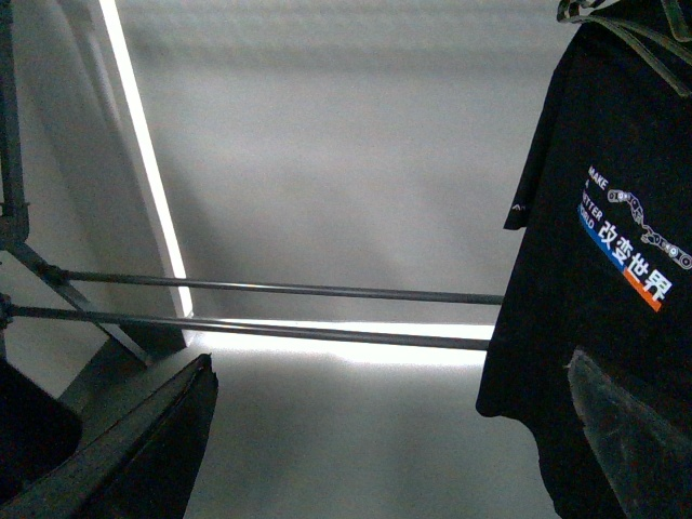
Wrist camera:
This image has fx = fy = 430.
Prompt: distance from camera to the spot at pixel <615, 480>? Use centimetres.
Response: 8.5 centimetres

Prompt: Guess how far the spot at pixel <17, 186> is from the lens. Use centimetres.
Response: 112.1 centimetres

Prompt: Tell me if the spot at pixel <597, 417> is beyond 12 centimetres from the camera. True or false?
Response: False

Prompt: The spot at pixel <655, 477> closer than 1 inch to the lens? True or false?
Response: False

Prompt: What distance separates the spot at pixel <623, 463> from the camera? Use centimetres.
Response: 8.2 centimetres

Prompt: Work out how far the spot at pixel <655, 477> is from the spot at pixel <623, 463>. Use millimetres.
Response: 8 millimetres

